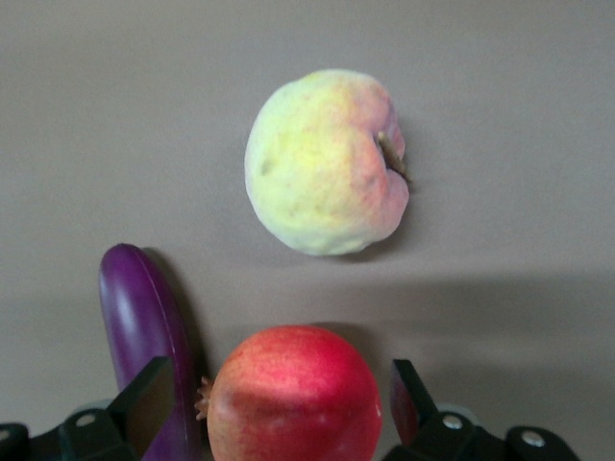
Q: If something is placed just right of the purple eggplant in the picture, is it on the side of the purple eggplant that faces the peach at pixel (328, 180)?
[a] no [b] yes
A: b
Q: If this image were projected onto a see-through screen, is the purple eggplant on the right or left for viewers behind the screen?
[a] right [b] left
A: a
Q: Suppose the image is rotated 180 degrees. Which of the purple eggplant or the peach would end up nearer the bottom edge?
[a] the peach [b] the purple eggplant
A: a
